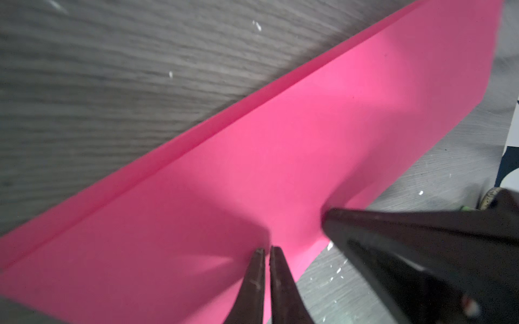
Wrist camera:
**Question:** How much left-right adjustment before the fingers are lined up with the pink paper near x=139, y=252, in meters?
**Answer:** 0.045 meters to the left.

